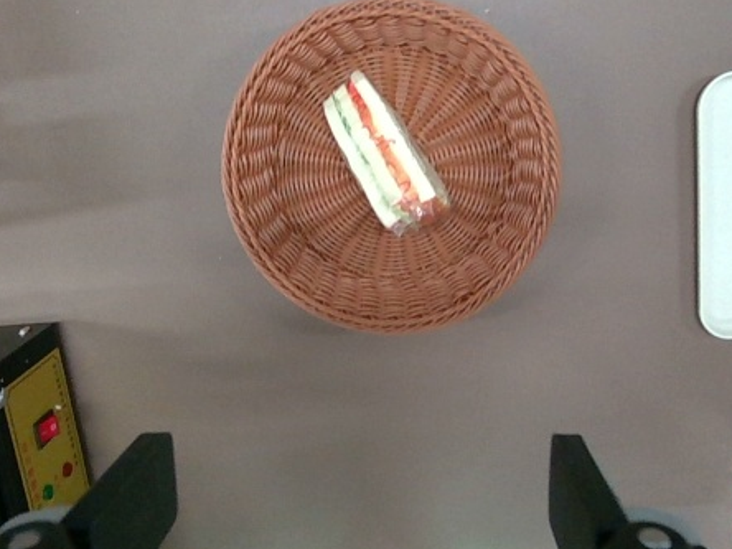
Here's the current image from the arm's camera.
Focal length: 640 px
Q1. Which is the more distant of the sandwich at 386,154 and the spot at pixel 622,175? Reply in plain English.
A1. It's the spot at pixel 622,175.

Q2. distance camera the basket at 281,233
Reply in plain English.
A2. About 0.600 m.

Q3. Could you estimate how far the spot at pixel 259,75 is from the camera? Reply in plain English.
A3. I'd estimate 0.531 m.

